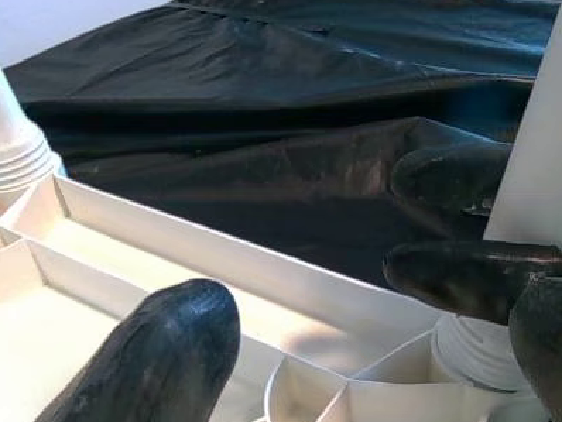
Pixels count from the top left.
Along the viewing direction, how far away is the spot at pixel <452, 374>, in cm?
The camera is separated from the spot at pixel <452, 374> by 21 centimeters.

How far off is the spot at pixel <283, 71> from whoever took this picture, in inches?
The distance between the lens and the spot at pixel <283, 71> is 24 inches.

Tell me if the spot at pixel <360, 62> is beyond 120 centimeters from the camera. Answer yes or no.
no

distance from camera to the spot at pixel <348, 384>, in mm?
The distance between the lens and the spot at pixel <348, 384> is 214 millimeters.

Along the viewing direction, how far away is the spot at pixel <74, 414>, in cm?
The spot at pixel <74, 414> appears at a camera distance of 6 centimeters.

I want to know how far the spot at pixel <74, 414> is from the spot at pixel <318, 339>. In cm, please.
The spot at pixel <74, 414> and the spot at pixel <318, 339> are 24 centimeters apart.

